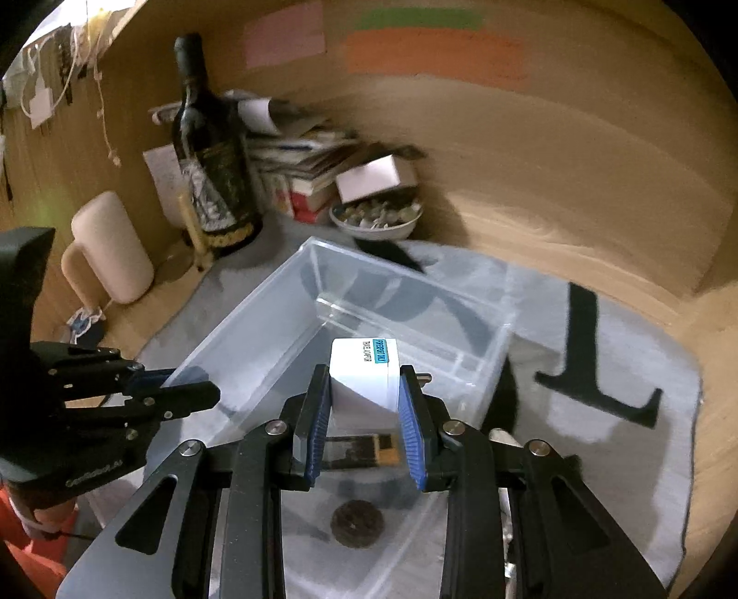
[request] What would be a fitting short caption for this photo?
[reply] Robot gripper working over a clear bin
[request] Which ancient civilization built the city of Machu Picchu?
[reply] The Inca
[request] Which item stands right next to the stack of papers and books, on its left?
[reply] A dark bottle
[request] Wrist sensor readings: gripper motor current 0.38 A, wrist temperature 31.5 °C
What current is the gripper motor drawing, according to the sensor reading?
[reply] The gripper motor is drawing 0.38 A.
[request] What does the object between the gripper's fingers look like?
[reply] A small white block with a blue label
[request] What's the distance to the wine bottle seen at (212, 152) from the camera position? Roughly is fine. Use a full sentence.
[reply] The estimated depth of the wine bottle seen at (212, 152) from the camera is 22 centimetres.
